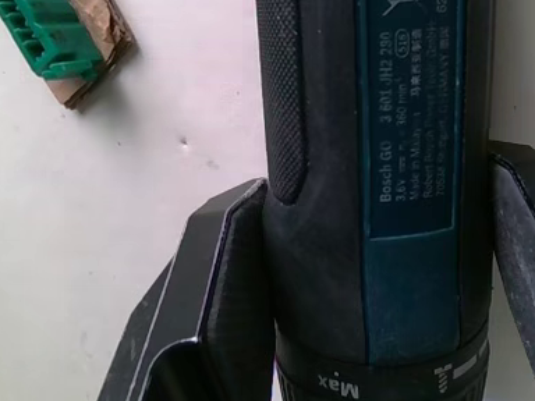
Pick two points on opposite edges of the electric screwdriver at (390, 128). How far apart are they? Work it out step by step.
True span: about 3.1 cm
Edges: (266, 128), (486, 128)
Apparent span = 486 - 266 = 220 px
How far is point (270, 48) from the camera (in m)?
0.074
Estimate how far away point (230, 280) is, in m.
0.071
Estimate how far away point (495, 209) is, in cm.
8.2
